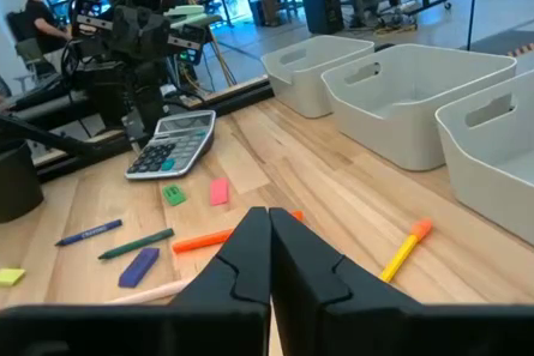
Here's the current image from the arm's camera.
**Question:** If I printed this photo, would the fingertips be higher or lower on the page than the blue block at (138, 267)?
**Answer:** higher

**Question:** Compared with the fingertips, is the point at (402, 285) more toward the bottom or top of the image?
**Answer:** bottom

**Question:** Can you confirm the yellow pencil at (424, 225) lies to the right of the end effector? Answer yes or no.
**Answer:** yes

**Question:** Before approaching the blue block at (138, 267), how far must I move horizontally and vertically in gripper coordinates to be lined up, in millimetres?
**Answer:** left 110 millimetres; down 190 millimetres

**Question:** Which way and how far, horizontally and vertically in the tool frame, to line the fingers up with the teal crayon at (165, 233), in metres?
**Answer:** left 0.091 metres; down 0.179 metres

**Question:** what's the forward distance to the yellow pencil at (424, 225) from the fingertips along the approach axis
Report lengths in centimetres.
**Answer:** 18.8 centimetres

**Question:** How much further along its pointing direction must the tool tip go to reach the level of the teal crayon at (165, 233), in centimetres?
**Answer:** 28.3 centimetres

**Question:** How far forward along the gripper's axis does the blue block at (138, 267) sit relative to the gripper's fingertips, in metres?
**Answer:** 0.234 metres

